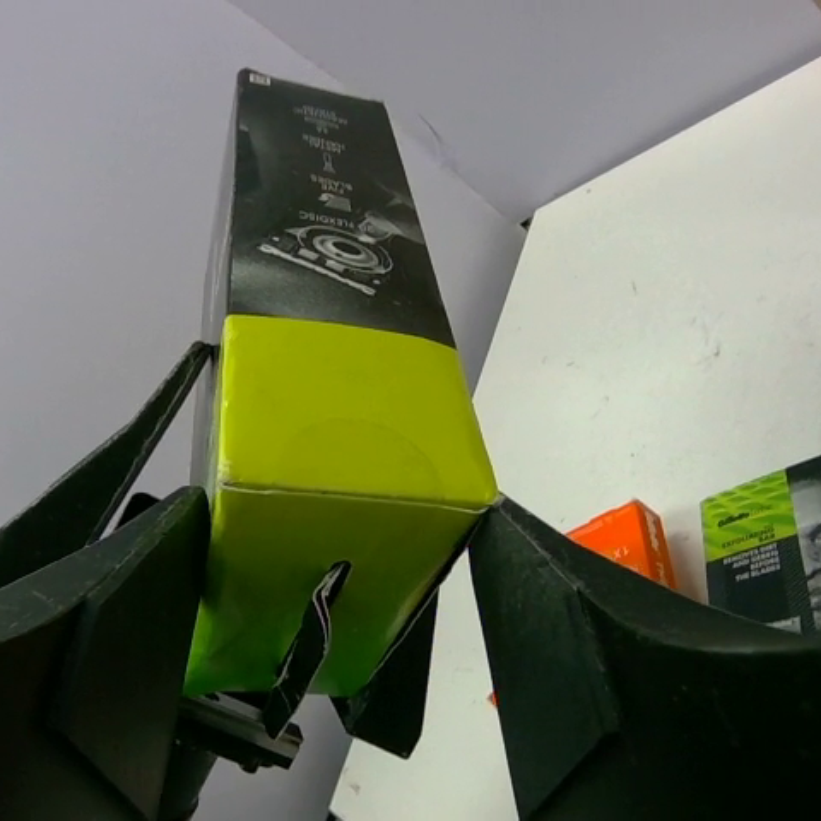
To group a napkin with the orange pack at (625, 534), which side of the photo, right or left, should it be placed on?
right
Pushed sideways the short way to the frame's border, which border does the orange pack hit, right or left?
right
